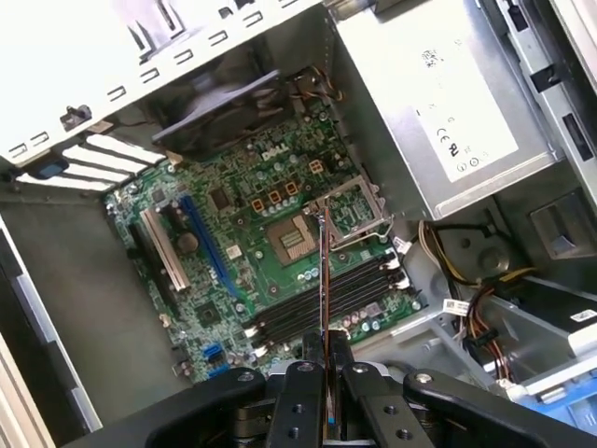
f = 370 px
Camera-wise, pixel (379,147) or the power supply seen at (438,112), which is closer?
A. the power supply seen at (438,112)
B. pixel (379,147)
A
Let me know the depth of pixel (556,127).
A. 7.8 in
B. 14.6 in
A
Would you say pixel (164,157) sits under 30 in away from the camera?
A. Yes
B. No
A
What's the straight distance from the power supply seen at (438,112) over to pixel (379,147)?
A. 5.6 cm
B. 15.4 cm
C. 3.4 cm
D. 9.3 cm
A
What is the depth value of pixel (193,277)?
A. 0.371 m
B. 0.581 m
A
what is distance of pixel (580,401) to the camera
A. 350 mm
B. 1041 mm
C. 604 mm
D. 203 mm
D
